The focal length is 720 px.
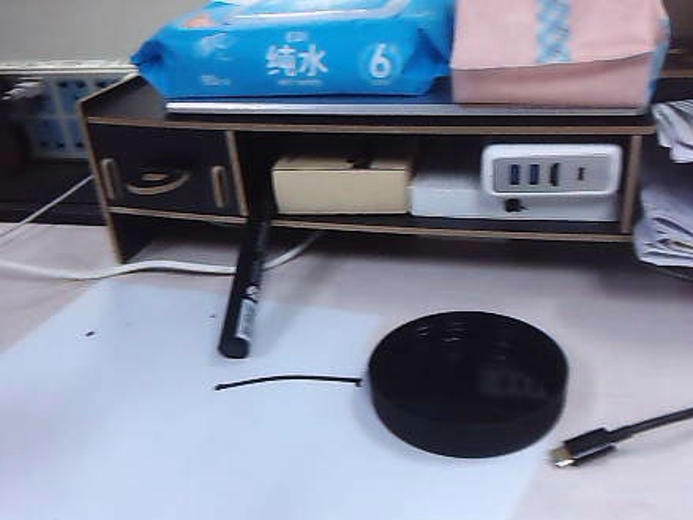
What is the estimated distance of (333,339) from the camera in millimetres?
424

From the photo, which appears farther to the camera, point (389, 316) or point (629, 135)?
point (389, 316)

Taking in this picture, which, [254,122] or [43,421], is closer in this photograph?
[43,421]

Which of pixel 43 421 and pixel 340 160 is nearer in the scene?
pixel 43 421

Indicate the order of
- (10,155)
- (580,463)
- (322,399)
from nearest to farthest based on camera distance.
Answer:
(580,463)
(322,399)
(10,155)

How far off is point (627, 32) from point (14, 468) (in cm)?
37.4

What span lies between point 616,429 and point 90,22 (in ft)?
2.06

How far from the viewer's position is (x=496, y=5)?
39.9 centimetres

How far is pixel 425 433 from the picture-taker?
327 millimetres

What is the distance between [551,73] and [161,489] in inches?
11.22

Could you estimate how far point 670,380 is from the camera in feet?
1.19

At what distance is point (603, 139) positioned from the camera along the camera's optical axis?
40.7 centimetres

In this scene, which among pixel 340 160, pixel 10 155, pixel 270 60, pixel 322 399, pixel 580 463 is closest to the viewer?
pixel 580 463

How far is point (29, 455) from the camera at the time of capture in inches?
13.98

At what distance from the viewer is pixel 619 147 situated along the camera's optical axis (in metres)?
0.40

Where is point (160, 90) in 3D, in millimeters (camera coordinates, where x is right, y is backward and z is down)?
(-123, -480, -111)

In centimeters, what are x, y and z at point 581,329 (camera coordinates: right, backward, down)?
(13.5, -41.0, 4.0)

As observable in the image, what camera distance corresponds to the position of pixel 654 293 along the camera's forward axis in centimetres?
43.8

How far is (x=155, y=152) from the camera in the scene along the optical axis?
1.584ft

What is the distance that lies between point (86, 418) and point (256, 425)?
0.303ft

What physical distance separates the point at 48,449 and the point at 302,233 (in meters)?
0.25

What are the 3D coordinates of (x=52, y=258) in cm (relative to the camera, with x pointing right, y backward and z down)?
(-22.4, -55.5, -0.1)

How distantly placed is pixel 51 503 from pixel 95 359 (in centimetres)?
11.4
